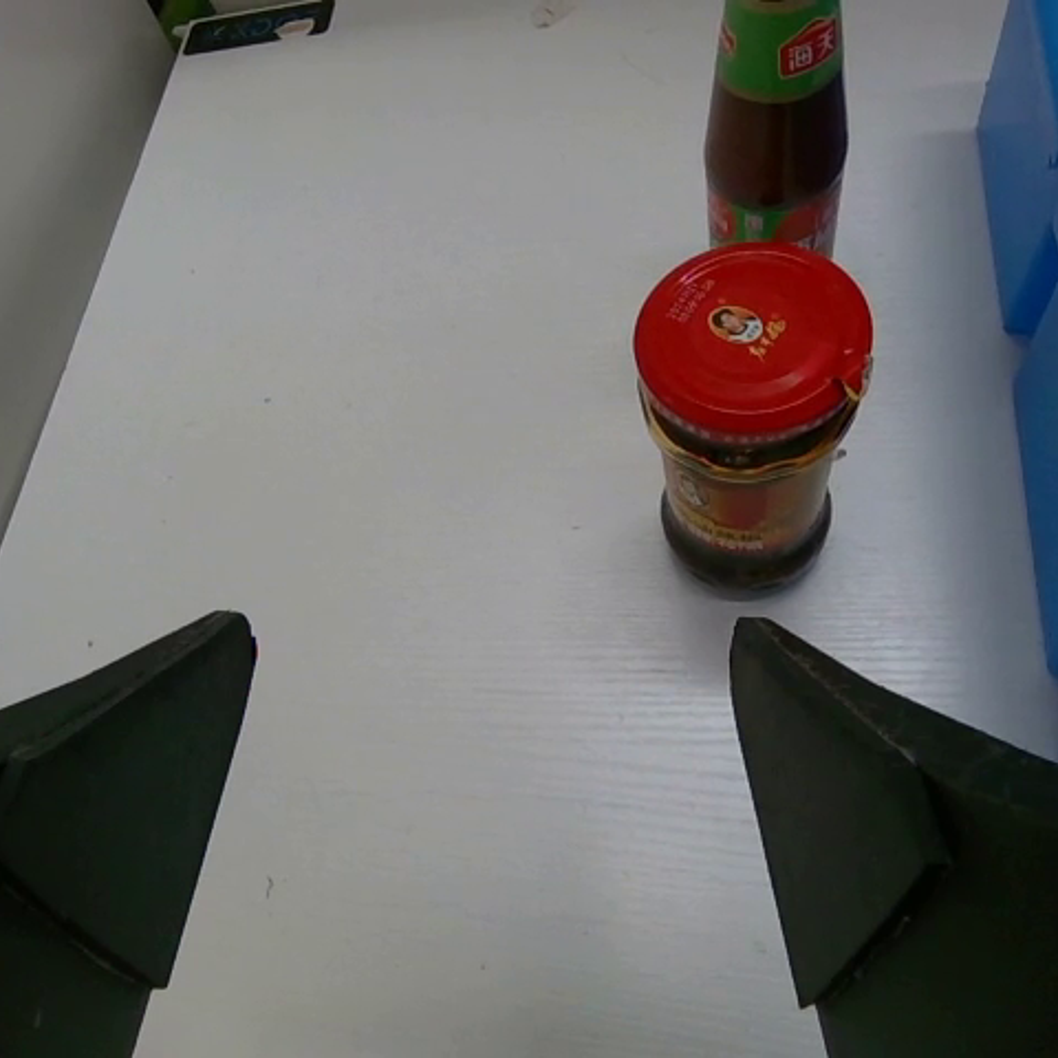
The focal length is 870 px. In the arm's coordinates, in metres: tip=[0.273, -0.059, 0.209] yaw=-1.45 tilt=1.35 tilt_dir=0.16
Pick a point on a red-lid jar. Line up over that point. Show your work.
Red-lid jar: pixel (757, 331)
Where the gripper would land: (600, 817)
Offset right in the image ≈ 0.062 m
Offset up in the image ≈ 0.108 m
Image right, in the arm's axes = (cos(yaw), sin(yaw)) = (cos(-1.45), sin(-1.45)) = (0.121, -0.993)
Image up, in the arm's axes = (-sin(yaw), cos(yaw)) = (0.993, 0.121)
Move = offset right * image right + offset up * image up = 0.062 * (0.121, -0.993) + 0.108 * (0.993, 0.121) = (0.115, -0.048) m
Target = tip + move = (0.273, -0.059) + (0.115, -0.048) = (0.388, -0.107) m
Length of the move = sqrt(0.115^2 + (-0.048)^2) = 0.125 m
Lined up already (within 0.02 m)? 0.125 >= 0.02, so no
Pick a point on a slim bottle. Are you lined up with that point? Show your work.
Slim bottle: pixel (776, 142)
Where the gripper would land: (600, 817)
Offset right in the image ≈ 0.081 m
Offset up in the image ≈ 0.208 m
Image right, in the arm's axes = (cos(yaw), sin(yaw)) = (cos(-1.45), sin(-1.45)) = (0.121, -0.993)
Image up, in the arm's axes = (-sin(yaw), cos(yaw)) = (0.993, 0.121)
Move = offset right * image right + offset up * image up = 0.081 * (0.121, -0.993) + 0.208 * (0.993, 0.121) = (0.216, -0.055) m
Target = tip + move = (0.273, -0.059) + (0.216, -0.055) = (0.489, -0.114) m
Length of the move = sqrt(0.216^2 + (-0.055)^2) = 0.223 m
Lined up (within 0.02 m)? 0.223 >= 0.02, so no
